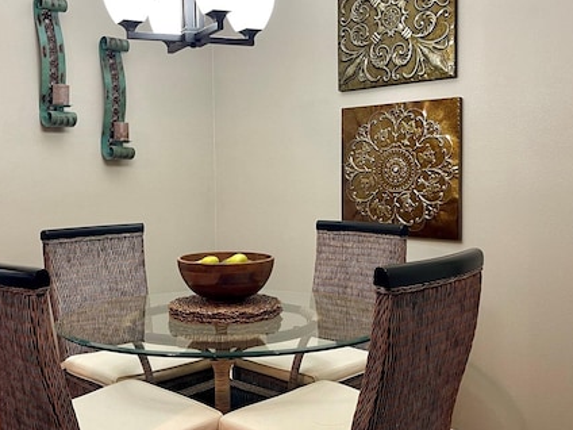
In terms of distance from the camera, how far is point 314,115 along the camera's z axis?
3411mm

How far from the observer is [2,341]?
153cm

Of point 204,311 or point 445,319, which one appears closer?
point 445,319

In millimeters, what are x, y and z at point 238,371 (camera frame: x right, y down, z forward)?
(-189, 610, 2602)

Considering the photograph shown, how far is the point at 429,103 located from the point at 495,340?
3.43 feet

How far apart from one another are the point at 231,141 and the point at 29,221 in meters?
1.28

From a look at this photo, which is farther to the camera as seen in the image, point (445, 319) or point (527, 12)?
point (527, 12)

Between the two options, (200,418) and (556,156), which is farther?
(556,156)

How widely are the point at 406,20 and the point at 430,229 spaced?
0.94 m

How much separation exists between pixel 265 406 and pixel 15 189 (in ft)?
5.56

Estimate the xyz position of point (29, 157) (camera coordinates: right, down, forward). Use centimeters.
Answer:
(-120, -27, 302)

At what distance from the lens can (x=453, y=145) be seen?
2.87 metres

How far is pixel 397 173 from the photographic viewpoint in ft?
10.00

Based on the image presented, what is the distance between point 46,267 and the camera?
2.56 meters

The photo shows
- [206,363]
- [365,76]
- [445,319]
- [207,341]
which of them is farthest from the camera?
[365,76]

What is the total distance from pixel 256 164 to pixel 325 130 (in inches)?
20.3

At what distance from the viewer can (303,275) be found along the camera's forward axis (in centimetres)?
355

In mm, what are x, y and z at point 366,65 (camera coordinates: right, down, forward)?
(379, -707, 3130)

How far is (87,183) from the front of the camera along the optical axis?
10.7 feet

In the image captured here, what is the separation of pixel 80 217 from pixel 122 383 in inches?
52.1

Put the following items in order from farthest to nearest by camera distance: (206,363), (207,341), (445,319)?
(206,363), (207,341), (445,319)

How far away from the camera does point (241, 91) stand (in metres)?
3.76

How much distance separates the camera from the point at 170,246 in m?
3.72
